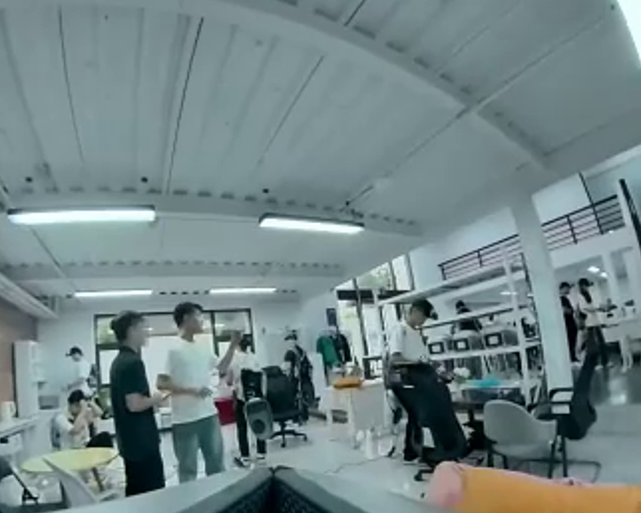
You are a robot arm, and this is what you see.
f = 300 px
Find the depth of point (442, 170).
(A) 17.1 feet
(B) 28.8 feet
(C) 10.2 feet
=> C
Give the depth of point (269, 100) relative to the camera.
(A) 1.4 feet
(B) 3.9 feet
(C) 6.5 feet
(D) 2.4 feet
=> C
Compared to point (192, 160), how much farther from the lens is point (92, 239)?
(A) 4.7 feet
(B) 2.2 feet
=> B
